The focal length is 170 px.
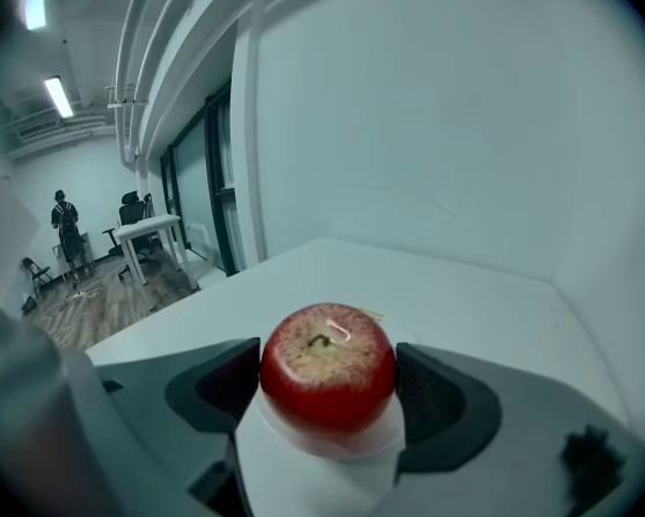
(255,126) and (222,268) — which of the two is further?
(222,268)

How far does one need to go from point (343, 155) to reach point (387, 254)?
10.98 inches

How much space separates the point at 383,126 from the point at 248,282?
442mm

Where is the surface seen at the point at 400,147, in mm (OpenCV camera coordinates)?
(174, -249, 332)

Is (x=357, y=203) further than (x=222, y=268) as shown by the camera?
No

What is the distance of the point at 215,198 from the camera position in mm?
1376

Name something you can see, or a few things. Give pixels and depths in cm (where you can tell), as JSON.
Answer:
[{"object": "desk", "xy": [146, 224]}, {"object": "apple", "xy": [327, 363], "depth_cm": 7.3}, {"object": "person", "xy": [64, 228]}, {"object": "plate", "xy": [343, 446]}]

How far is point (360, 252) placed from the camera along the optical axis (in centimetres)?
40.2

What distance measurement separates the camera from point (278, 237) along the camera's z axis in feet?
2.23

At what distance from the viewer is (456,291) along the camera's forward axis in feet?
0.78

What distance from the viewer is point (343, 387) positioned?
0.07 m

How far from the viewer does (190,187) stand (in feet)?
6.08

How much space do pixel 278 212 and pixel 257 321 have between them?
1.649 feet

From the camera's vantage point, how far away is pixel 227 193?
1232 millimetres

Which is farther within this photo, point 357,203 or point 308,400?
point 357,203

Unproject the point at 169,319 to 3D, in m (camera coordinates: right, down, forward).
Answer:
(-0.221, 0.088, 0.198)

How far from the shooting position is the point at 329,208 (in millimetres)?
499

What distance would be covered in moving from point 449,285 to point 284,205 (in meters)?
0.55
